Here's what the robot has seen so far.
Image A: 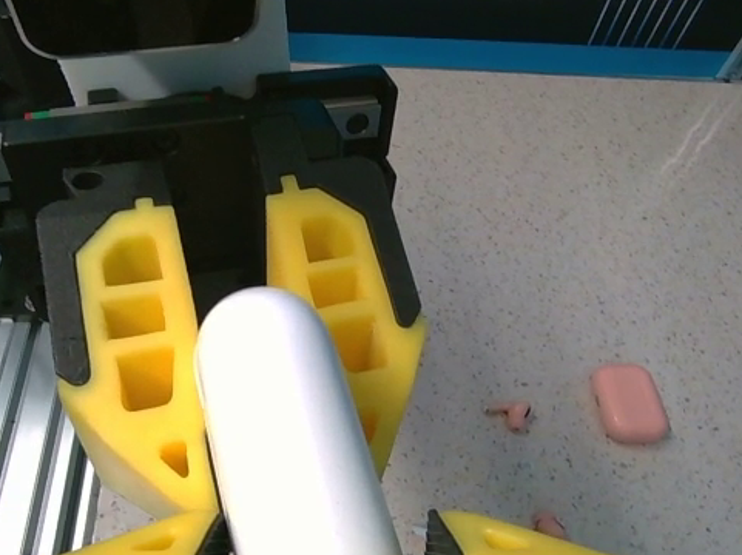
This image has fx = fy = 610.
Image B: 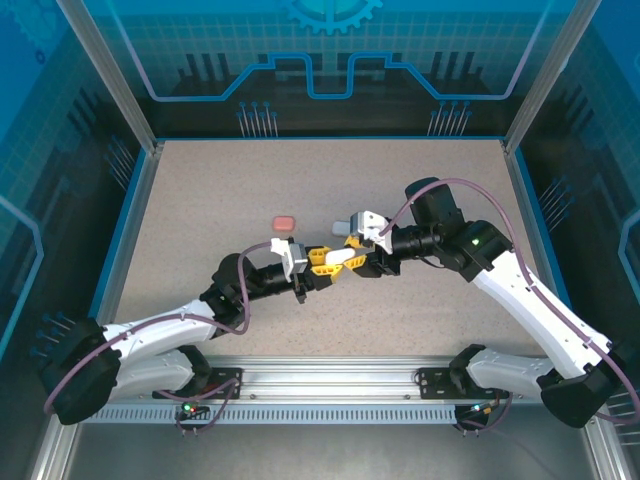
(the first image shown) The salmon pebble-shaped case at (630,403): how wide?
Approximately 4.5cm.
